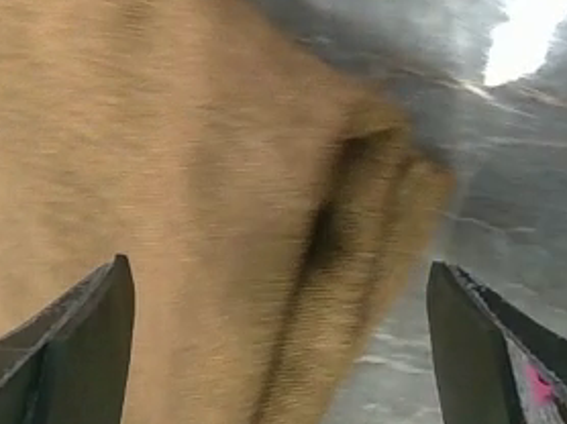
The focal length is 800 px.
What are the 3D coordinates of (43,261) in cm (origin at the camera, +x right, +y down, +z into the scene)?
(-6.9, 1.4, 23.2)

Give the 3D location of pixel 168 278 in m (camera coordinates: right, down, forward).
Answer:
(-0.027, 0.015, 0.190)

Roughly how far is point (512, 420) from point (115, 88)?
0.119 meters

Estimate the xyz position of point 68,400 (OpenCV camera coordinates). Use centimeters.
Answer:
(-2.8, 2.5, 10.7)

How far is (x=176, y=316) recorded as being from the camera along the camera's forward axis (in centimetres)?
19.2

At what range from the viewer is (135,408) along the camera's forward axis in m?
0.224

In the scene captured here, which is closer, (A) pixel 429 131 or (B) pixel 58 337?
(B) pixel 58 337

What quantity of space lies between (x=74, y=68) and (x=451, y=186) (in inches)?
3.66

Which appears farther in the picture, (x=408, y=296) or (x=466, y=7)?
(x=408, y=296)

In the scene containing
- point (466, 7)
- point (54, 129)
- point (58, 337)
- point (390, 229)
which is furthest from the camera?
point (54, 129)

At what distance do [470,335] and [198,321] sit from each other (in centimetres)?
8.4

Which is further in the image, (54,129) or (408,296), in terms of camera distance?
(54,129)

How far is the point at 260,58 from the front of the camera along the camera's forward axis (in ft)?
0.507

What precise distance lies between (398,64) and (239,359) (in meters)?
0.077

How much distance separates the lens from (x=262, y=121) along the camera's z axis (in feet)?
0.511

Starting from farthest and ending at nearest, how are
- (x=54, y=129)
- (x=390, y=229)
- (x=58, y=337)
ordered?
(x=54, y=129) → (x=390, y=229) → (x=58, y=337)

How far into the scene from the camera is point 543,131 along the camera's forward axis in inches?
5.50

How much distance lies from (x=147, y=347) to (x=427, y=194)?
9.1cm

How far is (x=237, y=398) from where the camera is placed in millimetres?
192

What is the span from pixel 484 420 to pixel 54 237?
0.479 ft

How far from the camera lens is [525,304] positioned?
0.154 m

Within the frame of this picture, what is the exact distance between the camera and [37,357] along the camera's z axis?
100 millimetres

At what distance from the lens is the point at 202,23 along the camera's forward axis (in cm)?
15.9
